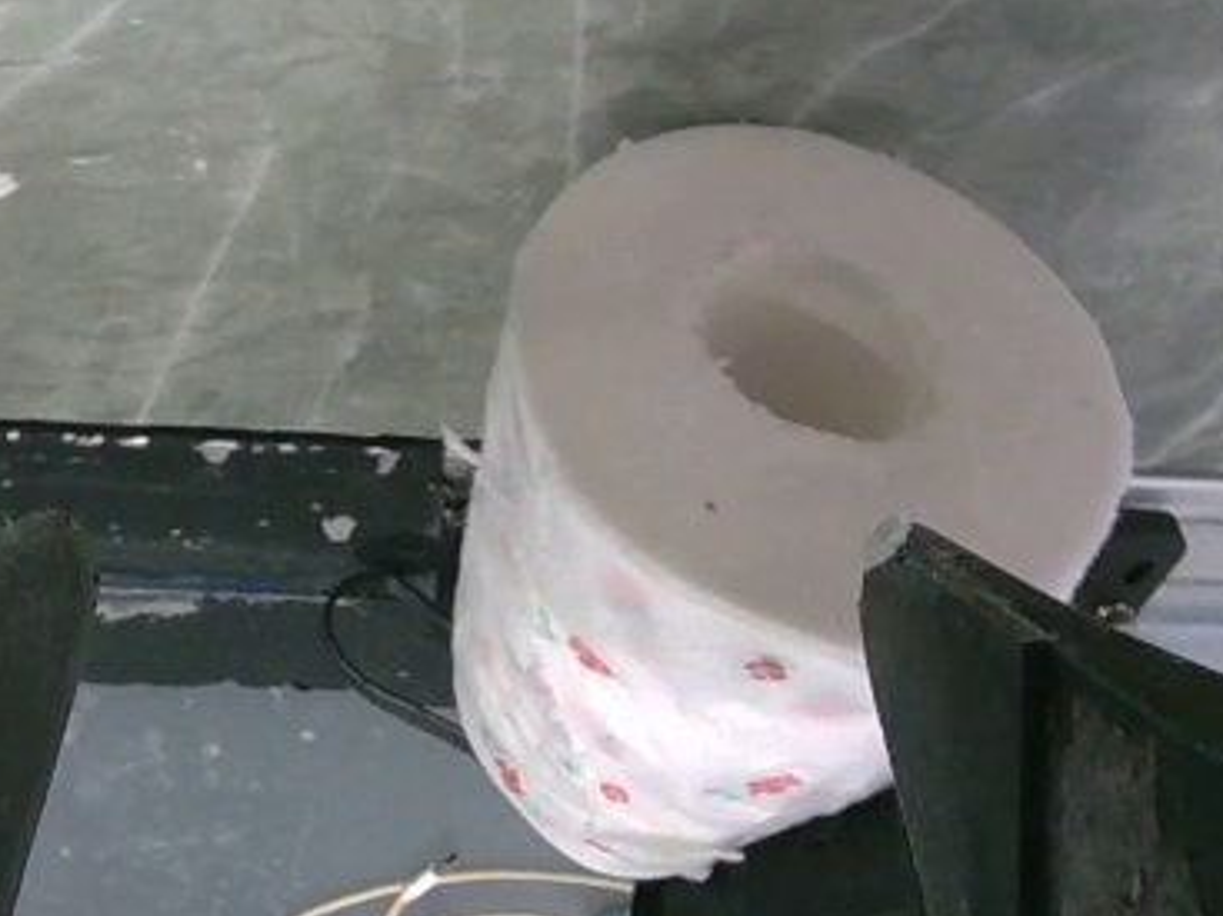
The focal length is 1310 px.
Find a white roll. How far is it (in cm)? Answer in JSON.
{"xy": [778, 351], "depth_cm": 22.3}
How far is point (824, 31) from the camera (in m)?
0.242
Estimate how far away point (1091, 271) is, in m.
0.288
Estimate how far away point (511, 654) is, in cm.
23.7
